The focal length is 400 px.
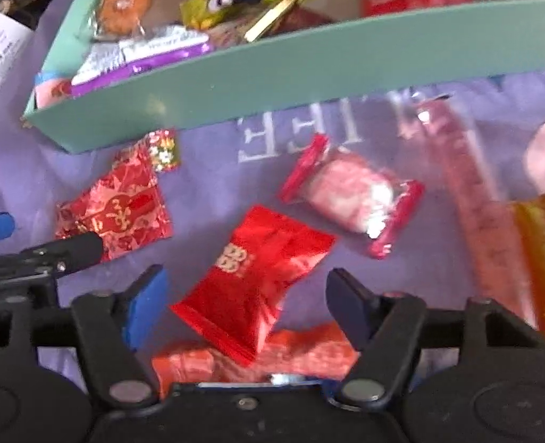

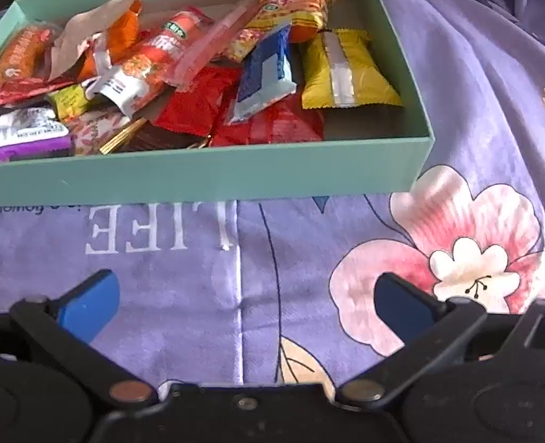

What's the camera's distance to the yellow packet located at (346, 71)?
around 258 millimeters

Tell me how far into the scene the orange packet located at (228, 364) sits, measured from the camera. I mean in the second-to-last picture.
around 171 millimeters

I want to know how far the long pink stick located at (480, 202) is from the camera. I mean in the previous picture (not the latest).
around 164 millimeters

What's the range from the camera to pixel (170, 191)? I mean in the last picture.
around 244 millimeters

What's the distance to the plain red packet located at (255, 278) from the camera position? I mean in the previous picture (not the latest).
around 177 millimeters

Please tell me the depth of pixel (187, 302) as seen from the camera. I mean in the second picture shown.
around 232 millimeters

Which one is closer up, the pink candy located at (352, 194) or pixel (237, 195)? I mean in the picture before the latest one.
the pink candy located at (352, 194)

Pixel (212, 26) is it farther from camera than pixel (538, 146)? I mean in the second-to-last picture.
yes

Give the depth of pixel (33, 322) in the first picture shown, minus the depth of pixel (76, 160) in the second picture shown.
-134 millimeters

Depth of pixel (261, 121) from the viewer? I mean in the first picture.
around 237 millimeters

